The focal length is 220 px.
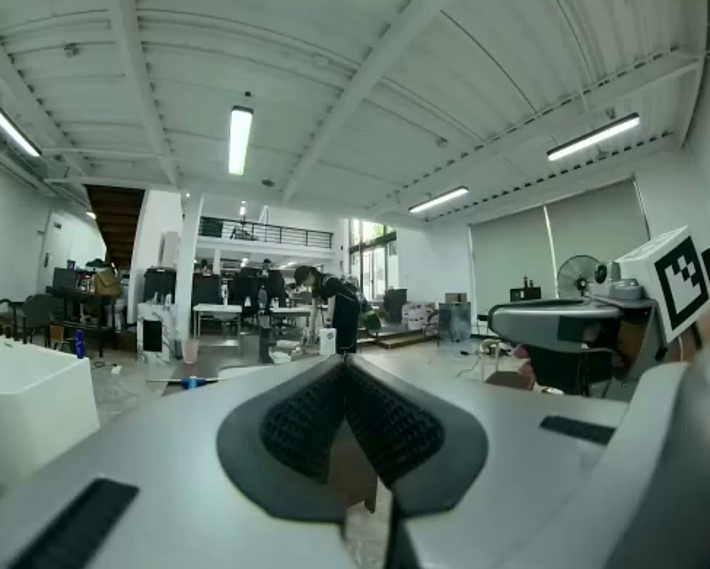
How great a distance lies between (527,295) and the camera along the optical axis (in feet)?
12.200

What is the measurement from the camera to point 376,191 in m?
4.158

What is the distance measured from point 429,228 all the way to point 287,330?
4598 mm

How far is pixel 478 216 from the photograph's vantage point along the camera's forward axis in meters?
4.880

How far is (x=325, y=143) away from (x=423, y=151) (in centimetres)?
145.2

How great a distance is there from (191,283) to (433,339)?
17.115 feet

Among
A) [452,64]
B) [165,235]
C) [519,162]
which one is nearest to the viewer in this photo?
[452,64]

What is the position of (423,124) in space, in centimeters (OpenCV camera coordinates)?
(86.1, -190.0, 219.1)

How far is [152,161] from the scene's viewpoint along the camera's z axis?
7.777 ft

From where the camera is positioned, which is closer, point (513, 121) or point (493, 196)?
point (513, 121)

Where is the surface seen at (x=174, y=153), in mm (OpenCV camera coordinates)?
(-2720, -1860, 2339)

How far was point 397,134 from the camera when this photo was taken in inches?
94.63

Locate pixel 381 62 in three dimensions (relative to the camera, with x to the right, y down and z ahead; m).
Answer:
(0.235, -1.737, 1.218)

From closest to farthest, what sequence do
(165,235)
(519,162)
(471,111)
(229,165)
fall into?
(471,111) → (229,165) → (519,162) → (165,235)

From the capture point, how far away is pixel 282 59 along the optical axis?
4.047ft

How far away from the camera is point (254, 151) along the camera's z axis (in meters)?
2.578

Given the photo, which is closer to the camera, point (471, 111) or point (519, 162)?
point (471, 111)

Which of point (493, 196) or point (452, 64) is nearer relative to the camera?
point (452, 64)

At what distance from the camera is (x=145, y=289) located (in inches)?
115.96

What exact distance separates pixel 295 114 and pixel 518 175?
157.56 inches

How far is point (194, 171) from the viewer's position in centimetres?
291.8

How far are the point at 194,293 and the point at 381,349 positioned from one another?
12.170ft

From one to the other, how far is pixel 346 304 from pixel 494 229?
4.472 metres
